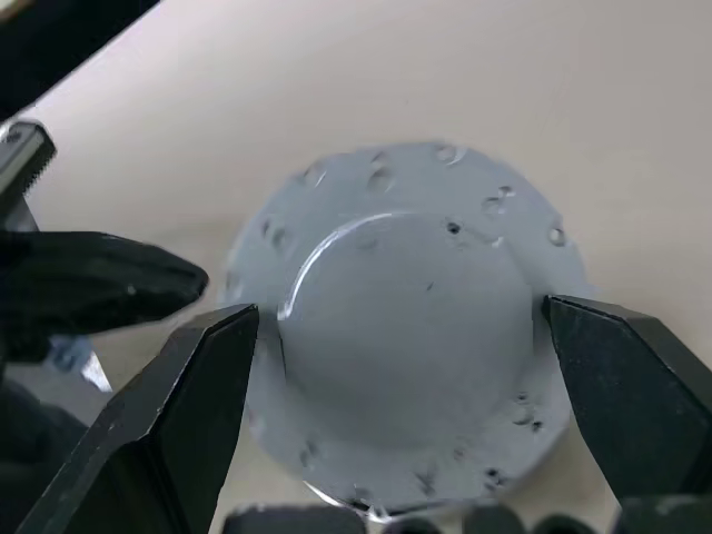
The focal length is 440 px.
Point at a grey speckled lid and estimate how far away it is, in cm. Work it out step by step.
Position in the image: (413, 277)
Edge pixels: (374, 147), (452, 504)
Apparent size = √((452 - 374)² + (504 - 147)²) = 365 px
Real size ≈ 7.9 cm
Depth = focal length · real size / apparent size = 440 · 7.9 / 365 = 9.5 cm
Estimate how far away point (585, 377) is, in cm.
8.4
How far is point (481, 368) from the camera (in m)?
0.10
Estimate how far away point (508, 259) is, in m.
0.10
